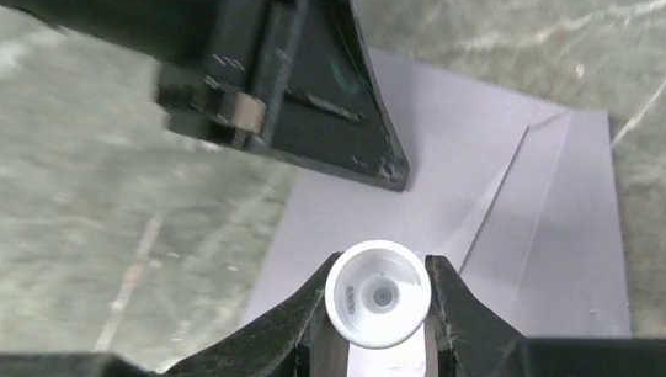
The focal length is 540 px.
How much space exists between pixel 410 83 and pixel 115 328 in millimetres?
176

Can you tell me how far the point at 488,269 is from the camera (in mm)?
226

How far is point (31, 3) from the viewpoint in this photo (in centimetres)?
15.6

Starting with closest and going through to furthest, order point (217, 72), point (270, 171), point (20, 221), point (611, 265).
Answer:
point (217, 72) → point (611, 265) → point (270, 171) → point (20, 221)

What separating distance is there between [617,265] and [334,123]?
0.136m

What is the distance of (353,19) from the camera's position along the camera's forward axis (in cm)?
19.5

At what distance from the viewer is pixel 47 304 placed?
10.51 inches

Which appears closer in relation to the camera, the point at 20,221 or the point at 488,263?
the point at 488,263

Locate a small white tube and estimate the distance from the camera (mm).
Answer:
[377,296], 118 mm

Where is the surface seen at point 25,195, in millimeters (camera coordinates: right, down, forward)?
(-147, 4, 281)

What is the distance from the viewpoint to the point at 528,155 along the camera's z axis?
0.233m

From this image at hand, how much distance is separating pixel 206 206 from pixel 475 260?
12.7cm

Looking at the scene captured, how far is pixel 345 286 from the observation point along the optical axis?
119 mm

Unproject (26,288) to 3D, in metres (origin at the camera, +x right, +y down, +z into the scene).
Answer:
(-0.142, 0.047, 0.271)

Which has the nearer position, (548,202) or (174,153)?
(548,202)

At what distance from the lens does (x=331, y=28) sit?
0.652 ft

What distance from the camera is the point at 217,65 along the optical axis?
156 mm

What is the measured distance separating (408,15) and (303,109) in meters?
0.095
